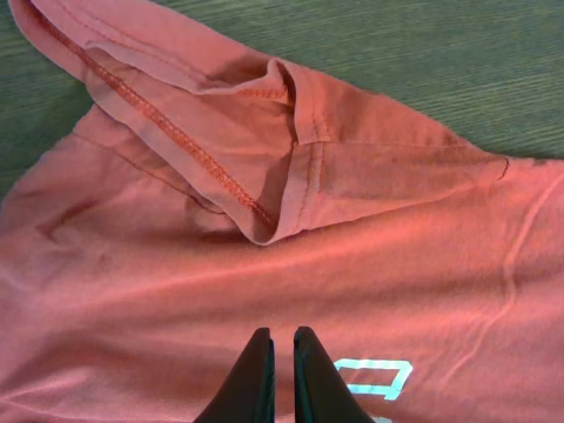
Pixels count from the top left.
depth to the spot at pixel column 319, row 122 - 168 mm
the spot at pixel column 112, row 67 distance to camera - 162 mm
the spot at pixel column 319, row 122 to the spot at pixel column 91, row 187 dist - 102 mm
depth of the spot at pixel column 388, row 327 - 179 mm
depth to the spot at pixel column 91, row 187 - 165 mm
